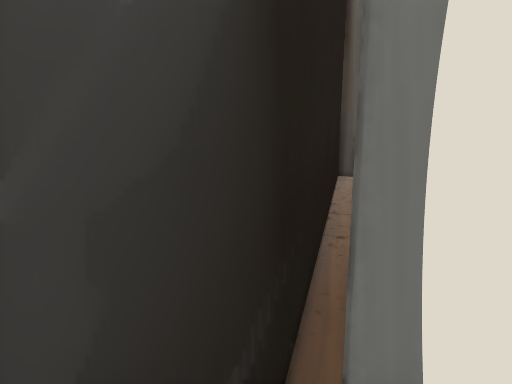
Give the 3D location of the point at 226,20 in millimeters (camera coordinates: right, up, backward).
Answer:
(-22, 127, -247)

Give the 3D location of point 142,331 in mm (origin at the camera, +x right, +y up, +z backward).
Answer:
(-57, -70, -167)

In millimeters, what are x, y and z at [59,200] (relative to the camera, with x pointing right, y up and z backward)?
(-68, -3, -115)

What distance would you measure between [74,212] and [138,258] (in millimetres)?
47

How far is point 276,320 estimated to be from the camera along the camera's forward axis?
0.498 metres

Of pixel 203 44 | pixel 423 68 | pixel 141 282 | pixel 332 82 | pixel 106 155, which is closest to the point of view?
pixel 423 68

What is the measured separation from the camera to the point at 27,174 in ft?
0.338

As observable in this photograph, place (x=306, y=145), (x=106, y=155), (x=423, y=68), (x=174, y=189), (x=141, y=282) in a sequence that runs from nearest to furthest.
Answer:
(x=423, y=68) → (x=106, y=155) → (x=141, y=282) → (x=174, y=189) → (x=306, y=145)

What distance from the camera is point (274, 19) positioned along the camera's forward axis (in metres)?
0.382

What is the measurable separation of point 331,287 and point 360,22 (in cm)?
172.4

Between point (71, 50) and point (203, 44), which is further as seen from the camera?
point (203, 44)

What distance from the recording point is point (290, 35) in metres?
0.474

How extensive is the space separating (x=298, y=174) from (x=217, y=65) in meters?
0.401

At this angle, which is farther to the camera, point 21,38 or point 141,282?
point 141,282

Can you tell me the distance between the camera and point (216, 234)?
0.829 ft

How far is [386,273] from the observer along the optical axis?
3.3 cm

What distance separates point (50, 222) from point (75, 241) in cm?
1.4

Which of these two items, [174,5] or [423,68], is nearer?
[423,68]

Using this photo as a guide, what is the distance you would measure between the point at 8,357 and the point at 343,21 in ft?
6.722

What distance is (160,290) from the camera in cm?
18.1

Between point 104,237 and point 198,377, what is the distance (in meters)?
0.151

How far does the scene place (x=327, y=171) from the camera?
132.2 centimetres

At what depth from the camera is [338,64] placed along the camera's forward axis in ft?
5.274
